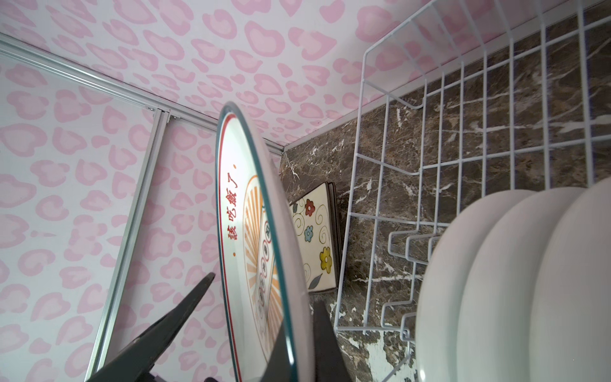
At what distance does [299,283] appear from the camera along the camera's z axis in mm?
67

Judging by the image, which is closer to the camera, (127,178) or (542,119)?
(542,119)

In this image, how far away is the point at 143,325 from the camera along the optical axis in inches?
24.12

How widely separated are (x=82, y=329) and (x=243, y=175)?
72.9cm

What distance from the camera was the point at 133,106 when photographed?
24.29 inches

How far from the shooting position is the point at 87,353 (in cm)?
54.7

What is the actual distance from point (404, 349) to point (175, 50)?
0.66 metres

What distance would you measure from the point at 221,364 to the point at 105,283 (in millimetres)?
429

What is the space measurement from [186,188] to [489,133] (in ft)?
2.44

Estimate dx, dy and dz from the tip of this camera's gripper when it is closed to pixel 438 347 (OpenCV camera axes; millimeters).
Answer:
(82, 38, 35)

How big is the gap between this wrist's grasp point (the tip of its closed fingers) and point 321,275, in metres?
0.36

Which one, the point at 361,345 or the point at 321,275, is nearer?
the point at 361,345

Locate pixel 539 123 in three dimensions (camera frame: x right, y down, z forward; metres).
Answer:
(0.268, -0.073, 0.242)

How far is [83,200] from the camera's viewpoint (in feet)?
1.82

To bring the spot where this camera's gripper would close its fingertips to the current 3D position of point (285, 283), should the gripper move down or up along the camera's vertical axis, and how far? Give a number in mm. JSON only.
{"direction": "up", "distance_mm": 24}

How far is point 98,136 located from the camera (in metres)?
0.57

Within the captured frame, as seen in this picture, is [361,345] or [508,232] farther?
[361,345]

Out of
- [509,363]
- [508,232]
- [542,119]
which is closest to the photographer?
[509,363]

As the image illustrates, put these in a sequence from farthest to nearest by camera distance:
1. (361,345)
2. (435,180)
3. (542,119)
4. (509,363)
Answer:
(361,345)
(435,180)
(542,119)
(509,363)

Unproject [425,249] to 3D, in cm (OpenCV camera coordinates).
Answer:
(18.1, 7.9, 31.5)

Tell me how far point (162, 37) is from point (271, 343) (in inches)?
21.02

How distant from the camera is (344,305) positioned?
41.7cm

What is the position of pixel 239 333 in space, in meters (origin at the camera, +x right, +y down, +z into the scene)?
(-0.058, 0.119, 0.192)

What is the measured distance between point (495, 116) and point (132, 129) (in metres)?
0.82

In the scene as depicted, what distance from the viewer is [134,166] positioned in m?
0.61

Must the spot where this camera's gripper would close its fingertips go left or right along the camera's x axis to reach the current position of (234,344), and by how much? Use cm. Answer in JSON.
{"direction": "left", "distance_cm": 6.3}

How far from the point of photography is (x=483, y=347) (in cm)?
11.3
